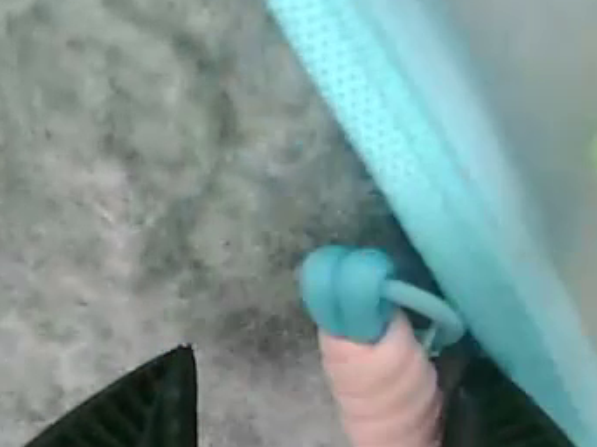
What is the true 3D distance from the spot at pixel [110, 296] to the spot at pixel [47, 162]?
24 mm
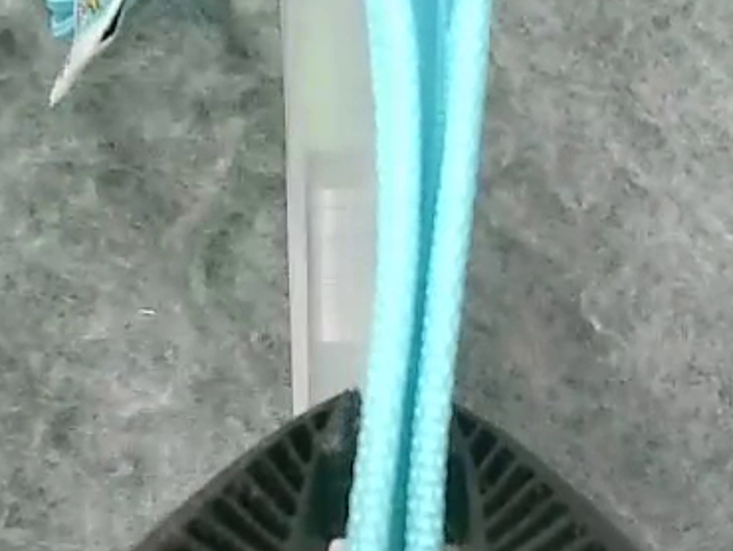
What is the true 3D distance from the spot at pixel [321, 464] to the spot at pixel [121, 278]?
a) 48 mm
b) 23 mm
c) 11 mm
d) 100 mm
d) 100 mm
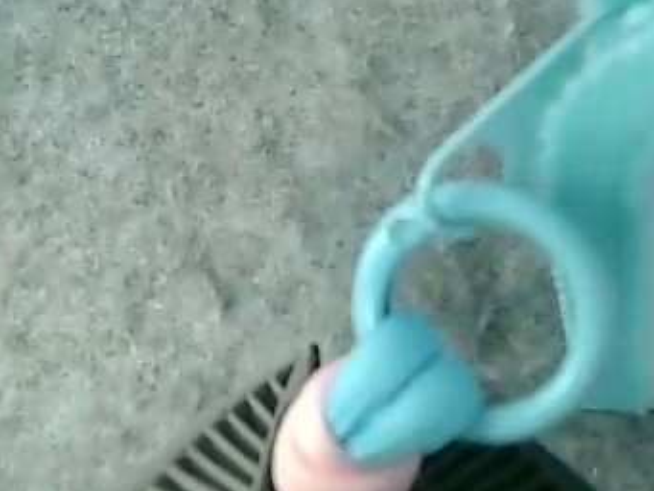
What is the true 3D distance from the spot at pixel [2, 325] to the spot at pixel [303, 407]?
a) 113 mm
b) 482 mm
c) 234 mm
a) 113 mm
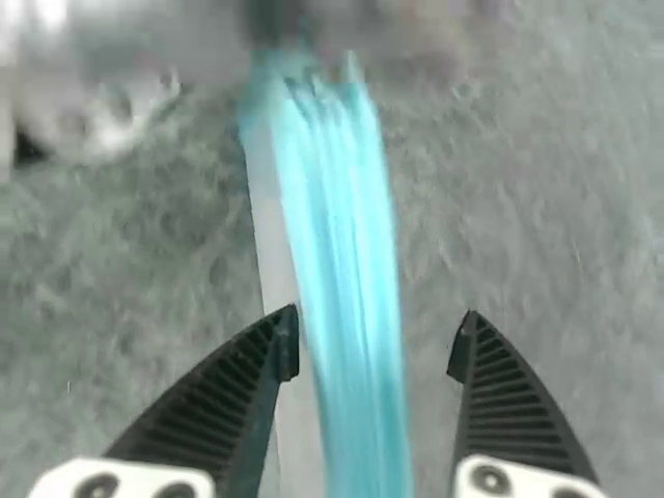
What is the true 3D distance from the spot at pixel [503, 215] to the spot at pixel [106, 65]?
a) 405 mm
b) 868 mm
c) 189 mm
c) 189 mm
